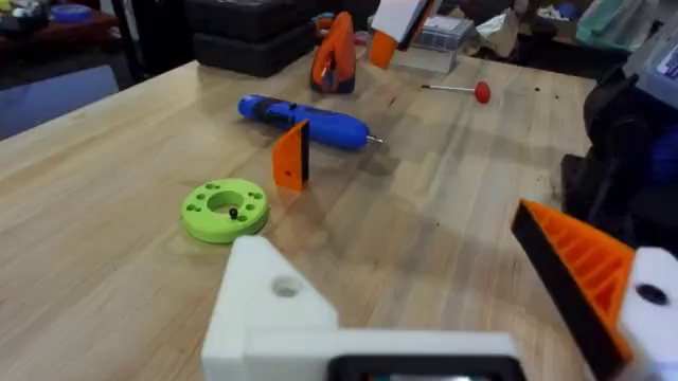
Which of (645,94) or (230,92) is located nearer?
(645,94)

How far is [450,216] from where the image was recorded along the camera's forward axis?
0.441 metres

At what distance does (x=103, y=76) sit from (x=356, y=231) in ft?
4.447

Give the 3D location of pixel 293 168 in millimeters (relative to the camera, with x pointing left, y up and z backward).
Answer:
(49, 30, -447)

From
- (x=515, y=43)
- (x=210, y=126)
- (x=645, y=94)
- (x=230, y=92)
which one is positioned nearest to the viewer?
(x=645, y=94)

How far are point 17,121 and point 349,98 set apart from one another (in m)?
1.175

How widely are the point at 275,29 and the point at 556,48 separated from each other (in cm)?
144.4

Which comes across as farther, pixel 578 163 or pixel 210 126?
pixel 210 126

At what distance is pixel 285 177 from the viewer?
1.504 ft

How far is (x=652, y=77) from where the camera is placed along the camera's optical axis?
12.72 inches

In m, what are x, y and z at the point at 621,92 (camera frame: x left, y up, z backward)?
(-0.260, 0.093, -0.351)

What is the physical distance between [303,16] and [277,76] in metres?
0.164

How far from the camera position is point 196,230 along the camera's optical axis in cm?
38.1

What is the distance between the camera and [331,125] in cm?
52.3

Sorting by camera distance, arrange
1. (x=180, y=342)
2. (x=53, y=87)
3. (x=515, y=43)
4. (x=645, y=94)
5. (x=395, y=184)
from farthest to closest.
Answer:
(x=515, y=43), (x=53, y=87), (x=395, y=184), (x=645, y=94), (x=180, y=342)

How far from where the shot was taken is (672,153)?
35.1 centimetres

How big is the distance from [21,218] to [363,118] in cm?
46.1

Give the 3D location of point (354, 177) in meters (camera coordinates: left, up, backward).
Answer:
(-0.024, 0.022, -0.494)

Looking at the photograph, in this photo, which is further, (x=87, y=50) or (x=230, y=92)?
(x=87, y=50)

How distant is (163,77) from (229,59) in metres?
0.124

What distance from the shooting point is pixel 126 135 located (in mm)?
543

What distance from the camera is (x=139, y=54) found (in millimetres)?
2475

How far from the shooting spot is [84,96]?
52.12 inches
